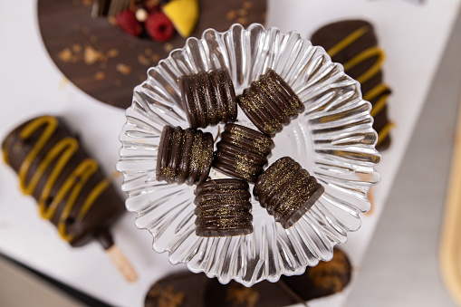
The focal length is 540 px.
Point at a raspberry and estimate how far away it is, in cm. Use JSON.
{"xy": [159, 26], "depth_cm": 36.1}
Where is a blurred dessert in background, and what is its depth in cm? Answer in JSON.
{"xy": [360, 66], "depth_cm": 34.9}
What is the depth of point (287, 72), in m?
0.299
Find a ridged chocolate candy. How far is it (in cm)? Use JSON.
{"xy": [287, 191], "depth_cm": 27.7}
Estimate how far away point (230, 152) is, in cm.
28.6
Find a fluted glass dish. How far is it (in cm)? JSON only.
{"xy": [302, 139], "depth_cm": 30.8}
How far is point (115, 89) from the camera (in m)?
0.369
